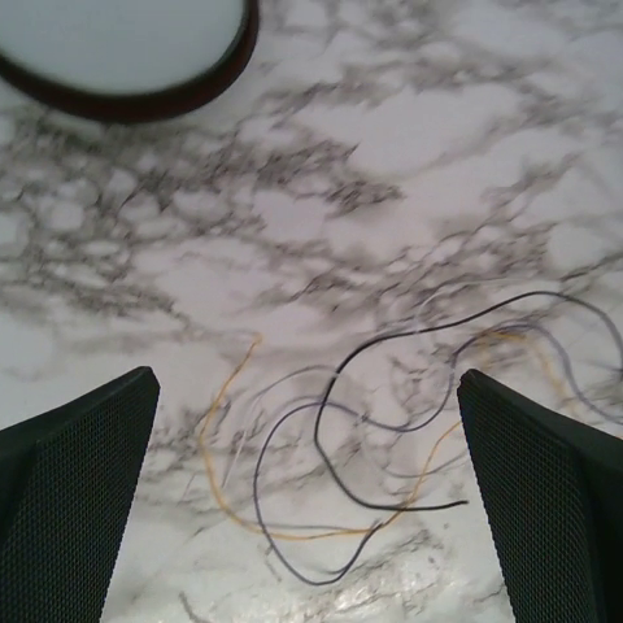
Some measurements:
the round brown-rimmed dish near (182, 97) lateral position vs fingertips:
Left: 3.3 inches
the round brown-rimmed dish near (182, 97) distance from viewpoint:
13.7 inches
